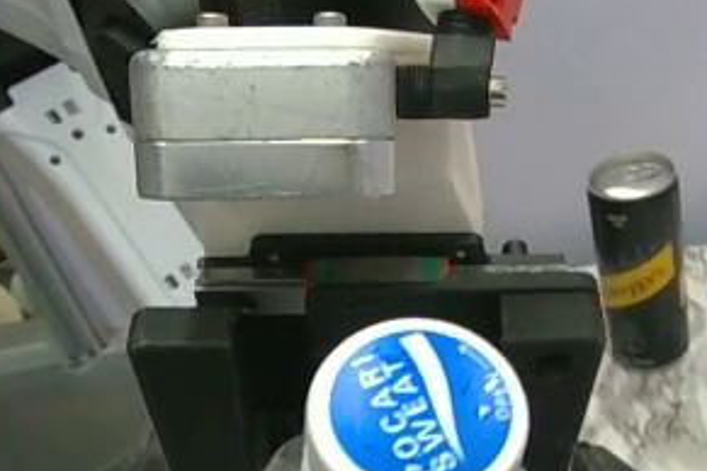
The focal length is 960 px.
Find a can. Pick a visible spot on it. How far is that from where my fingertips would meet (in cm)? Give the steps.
Where the fingertips would meet: pixel (365, 469), depth ≈ 14.9 cm
Can: pixel (637, 253), depth ≈ 59.4 cm
Ahead = object depth - fingertip depth = 59.4 - 14.9 = 44.5 cm
Right of the fingertips ≈ 15.1 cm
Down from the fingertips ≈ -7.5 cm
Distance = sqrt(ahead^2 + right^2 + down^2) = sqrt(44.5^2 + 15.1^2 + (-7.5)^2) = 47.6 cm
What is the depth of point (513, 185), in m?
0.771
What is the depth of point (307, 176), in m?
0.150
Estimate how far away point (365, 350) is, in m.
0.127
